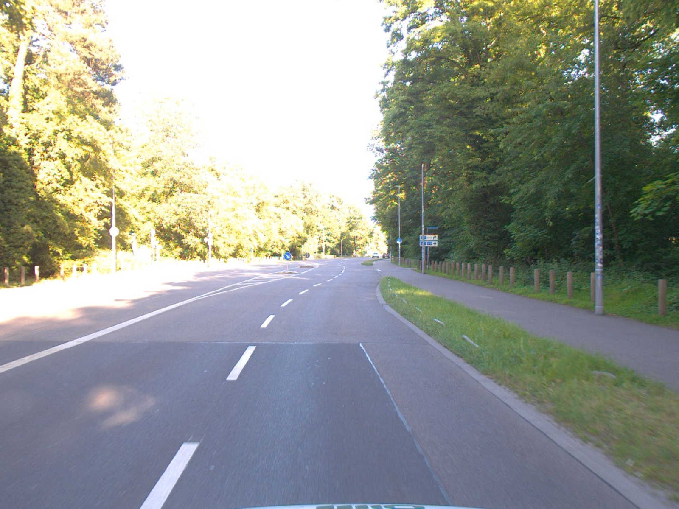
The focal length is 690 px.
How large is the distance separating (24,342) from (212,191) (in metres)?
60.6

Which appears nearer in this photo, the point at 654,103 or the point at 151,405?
the point at 151,405

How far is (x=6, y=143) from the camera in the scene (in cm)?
3662

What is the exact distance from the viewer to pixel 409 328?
47.6ft

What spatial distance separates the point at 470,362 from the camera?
10.0 metres

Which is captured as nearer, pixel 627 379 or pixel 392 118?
pixel 627 379

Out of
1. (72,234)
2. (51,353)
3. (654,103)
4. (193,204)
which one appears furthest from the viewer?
(193,204)

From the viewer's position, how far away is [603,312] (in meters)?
16.8

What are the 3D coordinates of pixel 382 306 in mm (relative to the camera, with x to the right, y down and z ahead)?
(1266, 1474, 20416)

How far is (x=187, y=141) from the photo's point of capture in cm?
7018

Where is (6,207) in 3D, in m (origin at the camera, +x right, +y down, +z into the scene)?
(-17.61, -2.38, 36.10)

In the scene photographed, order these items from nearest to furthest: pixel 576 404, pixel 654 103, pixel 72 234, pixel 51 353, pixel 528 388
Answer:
pixel 576 404 → pixel 528 388 → pixel 51 353 → pixel 654 103 → pixel 72 234

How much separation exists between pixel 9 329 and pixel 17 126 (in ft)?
89.5

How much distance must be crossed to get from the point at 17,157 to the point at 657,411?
37002mm

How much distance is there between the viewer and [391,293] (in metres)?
23.8

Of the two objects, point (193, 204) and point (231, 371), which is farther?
point (193, 204)

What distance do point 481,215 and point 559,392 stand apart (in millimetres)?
30084

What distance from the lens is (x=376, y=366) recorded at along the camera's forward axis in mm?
9609

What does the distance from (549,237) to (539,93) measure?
6.13m

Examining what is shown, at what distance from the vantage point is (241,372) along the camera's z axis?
8919mm

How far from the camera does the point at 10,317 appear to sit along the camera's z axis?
631 inches

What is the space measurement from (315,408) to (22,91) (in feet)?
121

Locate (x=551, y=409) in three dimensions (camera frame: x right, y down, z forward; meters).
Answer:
(2.13, 1.48, 6.92)
